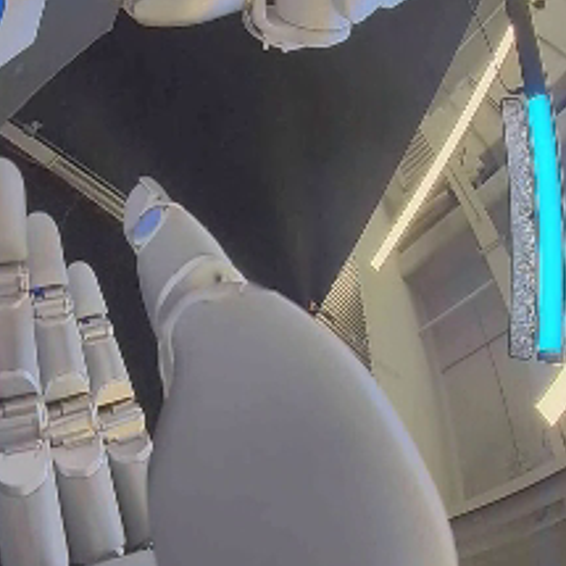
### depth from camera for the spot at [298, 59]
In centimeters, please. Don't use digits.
one hundred thirteen centimetres

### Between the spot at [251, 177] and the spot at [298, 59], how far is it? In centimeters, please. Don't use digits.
thirty-seven centimetres

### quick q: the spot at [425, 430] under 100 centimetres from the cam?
no

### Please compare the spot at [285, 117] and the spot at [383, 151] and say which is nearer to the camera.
the spot at [285, 117]

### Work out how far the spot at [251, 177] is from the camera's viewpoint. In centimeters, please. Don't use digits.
one hundred twenty-seven centimetres

